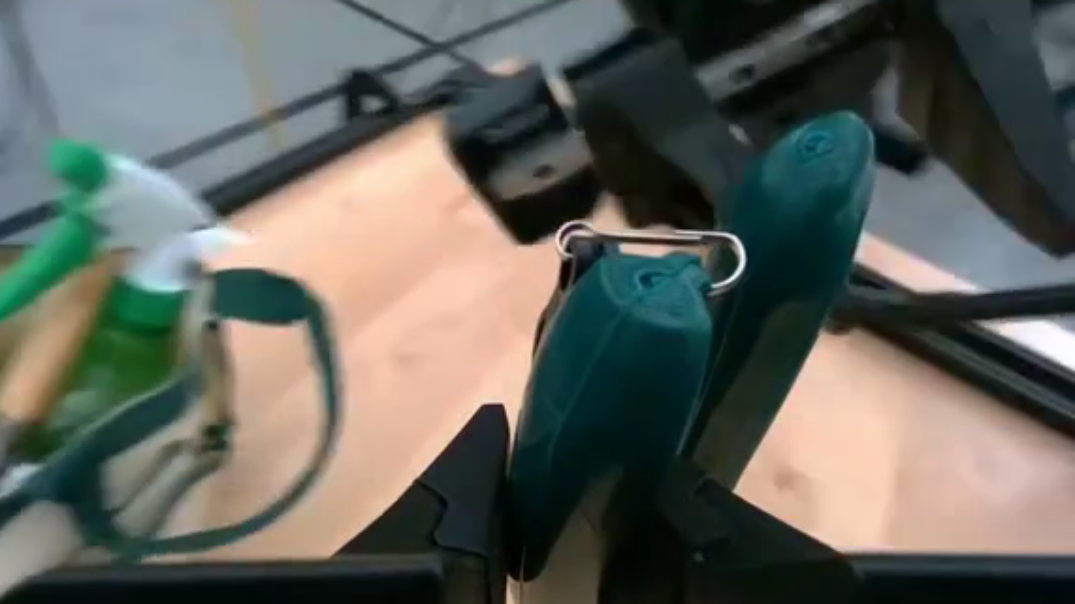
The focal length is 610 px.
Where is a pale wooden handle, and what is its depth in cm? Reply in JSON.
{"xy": [44, 358], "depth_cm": 23.0}
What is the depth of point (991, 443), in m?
0.490
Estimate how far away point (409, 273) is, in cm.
49.5
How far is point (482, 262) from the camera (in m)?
0.521
